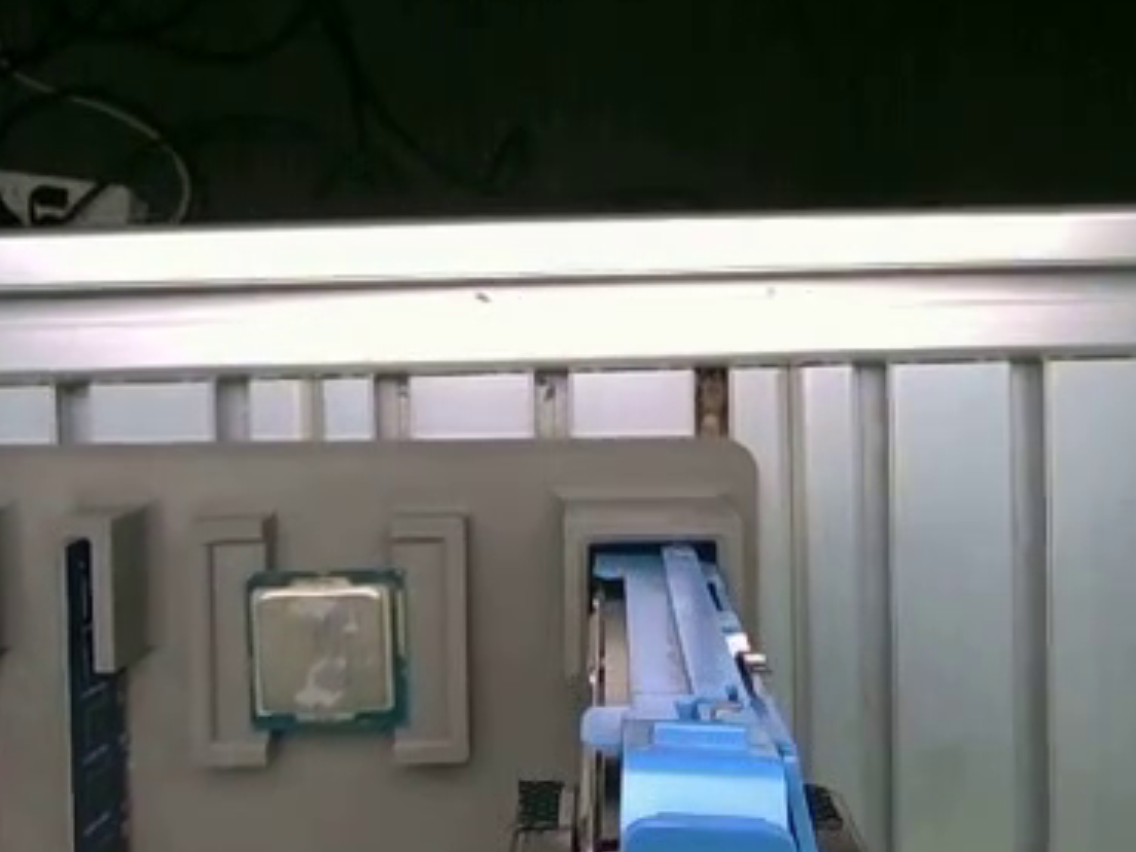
Tell me if the processor would slide into a 2.3in opening without touching the sides. Reply YES or NO.
=> YES
In three-dimensional space, how far apart are the grey holder tray at (526, 504) and the processor at (325, 649)?
=> Best guess: 2.3in.
Need to know the nearer one: the grey holder tray or the disk.
=> It's the disk.
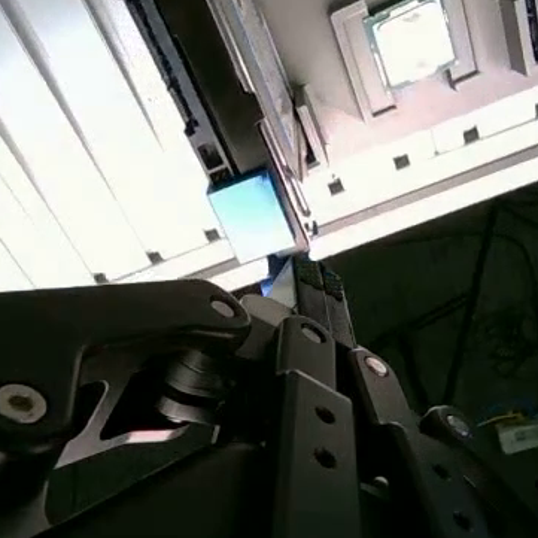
In three-dimensional space, how far apart are the square silver chip at (410, 38) and the disk at (251, 213)?
=> Best guess: 6.3in.
Need to know the nearer one: the disk or the pale tray.
=> It's the disk.
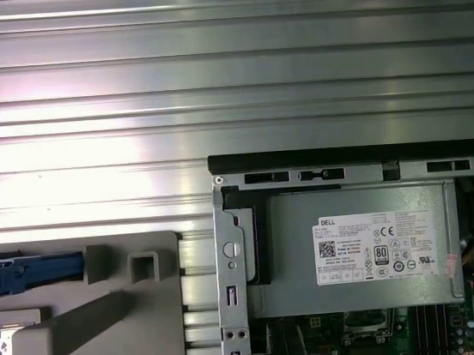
In three-dimensional space, how far apart are the power supply at (363, 256) and the disk at (28, 274)?
=> Best guess: 9.5in.
Need to know the nearer one: the fixture plate or the power supply.
=> It's the power supply.
